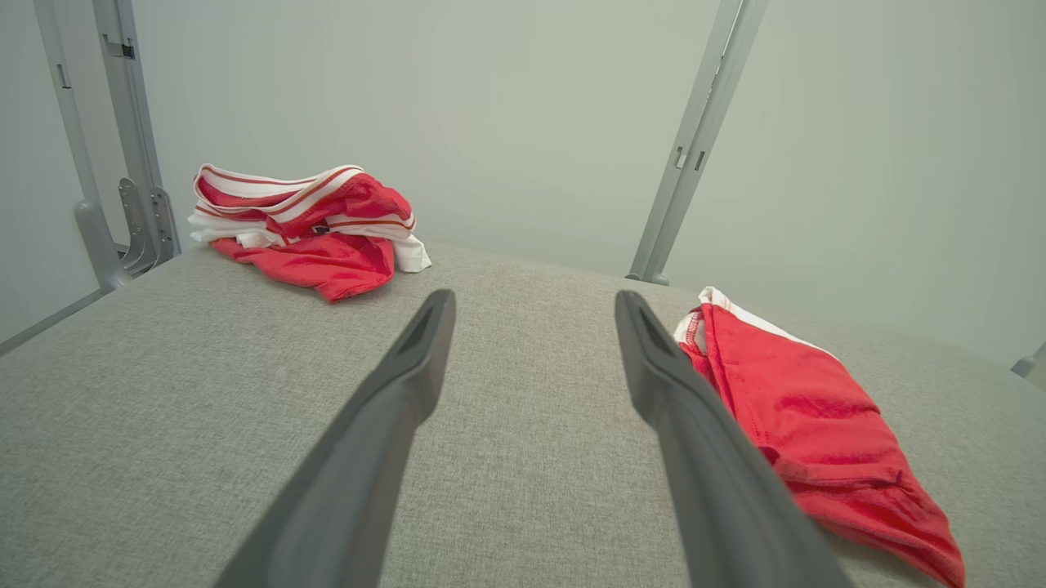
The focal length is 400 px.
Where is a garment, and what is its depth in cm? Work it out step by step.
Position in the image: (321, 227)
Endpoints: (309, 286), (310, 177)
Size in pixels = sqrt((310 - 309)^2 + (286 - 177)^2) = 109 px
Real size: about 9.2 cm
Depth = focal length * real size / size in pixels = 400 * 9.2 / 109 = 33.8 cm
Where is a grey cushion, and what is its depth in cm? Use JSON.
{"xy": [172, 397], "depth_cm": 22.5}
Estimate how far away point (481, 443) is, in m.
0.234
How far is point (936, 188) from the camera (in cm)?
72.4
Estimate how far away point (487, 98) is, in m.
0.636
